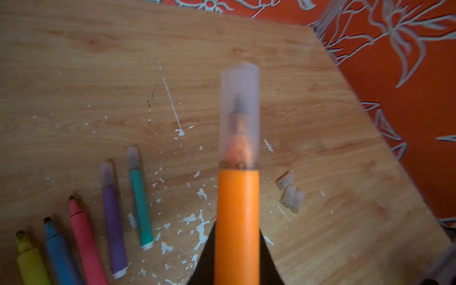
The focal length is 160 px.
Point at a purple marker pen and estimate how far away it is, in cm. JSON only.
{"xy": [114, 222], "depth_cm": 20.2}
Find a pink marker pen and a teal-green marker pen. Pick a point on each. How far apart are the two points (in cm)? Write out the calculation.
Pink marker pen: pixel (83, 242), depth ≈ 18.6 cm
Teal-green marker pen: pixel (140, 209), depth ≈ 21.4 cm
Difference across the image ≈ 5.6 cm
Depth difference = 21.4 - 18.6 = 2.8 cm
Straight-line distance = √(difference across the image² + depth difference²) = √(5.6² + 2.8²) = 6.3 cm
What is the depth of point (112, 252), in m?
0.191
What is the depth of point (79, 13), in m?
0.334
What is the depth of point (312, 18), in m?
0.627
